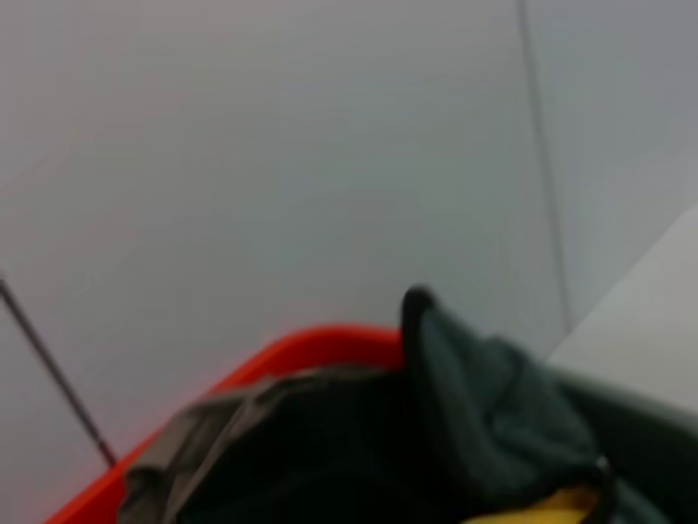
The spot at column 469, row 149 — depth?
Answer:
45.0 cm
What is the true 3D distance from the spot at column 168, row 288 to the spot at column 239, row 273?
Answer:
3.9 cm
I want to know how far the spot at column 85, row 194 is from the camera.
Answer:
27.7 cm
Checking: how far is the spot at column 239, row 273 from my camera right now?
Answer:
33.6 cm
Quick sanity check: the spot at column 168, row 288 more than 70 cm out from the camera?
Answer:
no
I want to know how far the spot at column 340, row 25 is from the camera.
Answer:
35.9 cm
